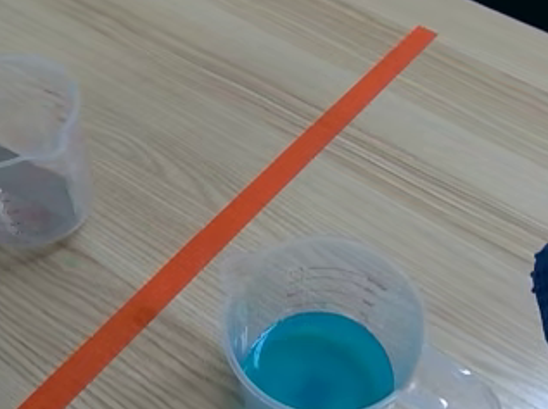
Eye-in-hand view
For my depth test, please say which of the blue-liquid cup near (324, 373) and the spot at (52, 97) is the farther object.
The spot at (52, 97).

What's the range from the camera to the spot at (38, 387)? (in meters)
~0.370m.

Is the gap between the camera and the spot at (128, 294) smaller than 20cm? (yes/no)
No.

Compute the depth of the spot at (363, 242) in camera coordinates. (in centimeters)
~43.4cm.

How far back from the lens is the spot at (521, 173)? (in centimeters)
~47.4cm.

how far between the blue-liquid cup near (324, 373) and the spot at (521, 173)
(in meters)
~0.220m.

